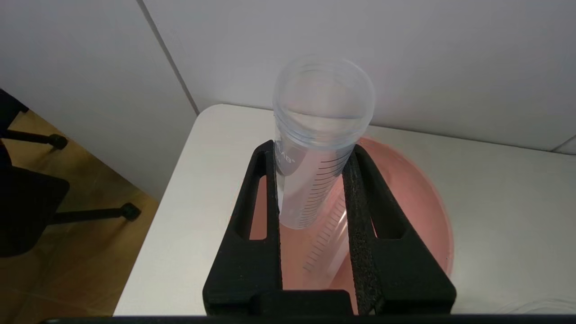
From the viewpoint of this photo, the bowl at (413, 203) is 224 mm away.
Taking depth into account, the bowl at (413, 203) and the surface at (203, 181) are 208 mm apart.
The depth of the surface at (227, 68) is 294 mm.
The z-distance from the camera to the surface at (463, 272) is 254 mm.
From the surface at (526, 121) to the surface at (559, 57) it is 79 mm.
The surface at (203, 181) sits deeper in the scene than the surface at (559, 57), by 102 mm.
